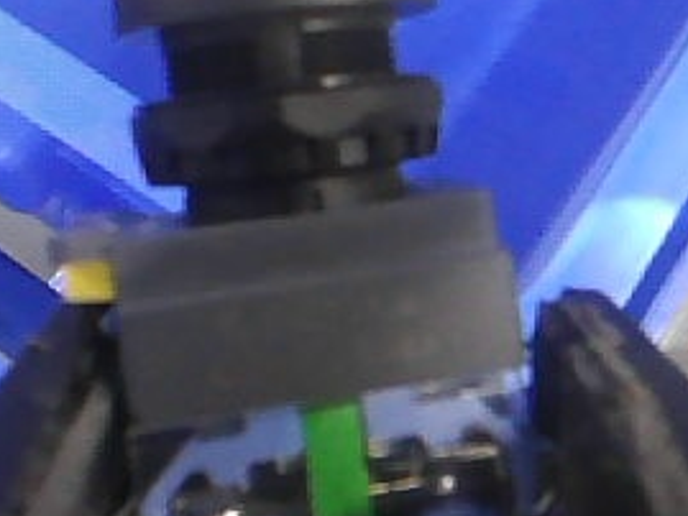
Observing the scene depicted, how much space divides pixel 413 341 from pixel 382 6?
0.098 feet

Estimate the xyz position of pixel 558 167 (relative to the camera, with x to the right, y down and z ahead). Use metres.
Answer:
(0.070, -0.030, 0.413)

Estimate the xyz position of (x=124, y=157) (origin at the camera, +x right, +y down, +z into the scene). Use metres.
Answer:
(-0.041, -0.019, 0.233)

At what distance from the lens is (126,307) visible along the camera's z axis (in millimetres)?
104

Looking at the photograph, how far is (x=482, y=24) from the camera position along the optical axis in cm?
42.7

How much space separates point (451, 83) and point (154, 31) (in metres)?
0.313

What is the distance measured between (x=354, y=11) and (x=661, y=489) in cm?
4.9

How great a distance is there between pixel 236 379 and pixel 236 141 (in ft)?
0.068

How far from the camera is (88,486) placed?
90 mm

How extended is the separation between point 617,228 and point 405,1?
146 millimetres

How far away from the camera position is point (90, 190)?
0.810 ft

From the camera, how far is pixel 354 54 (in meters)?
0.113

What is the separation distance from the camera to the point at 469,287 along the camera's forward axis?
109 mm

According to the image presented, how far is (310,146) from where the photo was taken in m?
0.110

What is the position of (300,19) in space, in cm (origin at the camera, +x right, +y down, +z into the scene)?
(-0.4, -2.1, 10.9)

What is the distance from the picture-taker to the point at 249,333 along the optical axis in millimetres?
105

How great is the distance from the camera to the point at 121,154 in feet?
0.767

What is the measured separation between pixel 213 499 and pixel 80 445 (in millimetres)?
20
